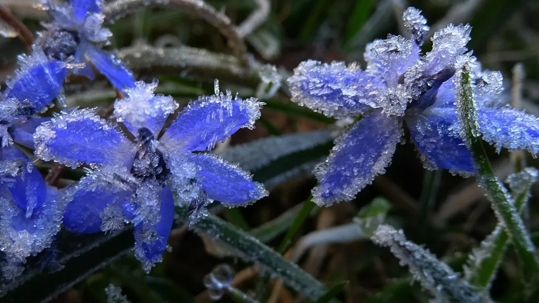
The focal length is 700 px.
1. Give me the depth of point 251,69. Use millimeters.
105 mm
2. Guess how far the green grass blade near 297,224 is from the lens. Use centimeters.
8.0 cm
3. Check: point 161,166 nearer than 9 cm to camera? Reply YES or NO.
YES
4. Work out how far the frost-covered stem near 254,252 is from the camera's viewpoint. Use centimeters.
7.8 cm
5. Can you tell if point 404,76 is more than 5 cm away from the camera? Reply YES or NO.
YES
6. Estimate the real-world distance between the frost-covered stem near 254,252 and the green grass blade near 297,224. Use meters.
0.006 m
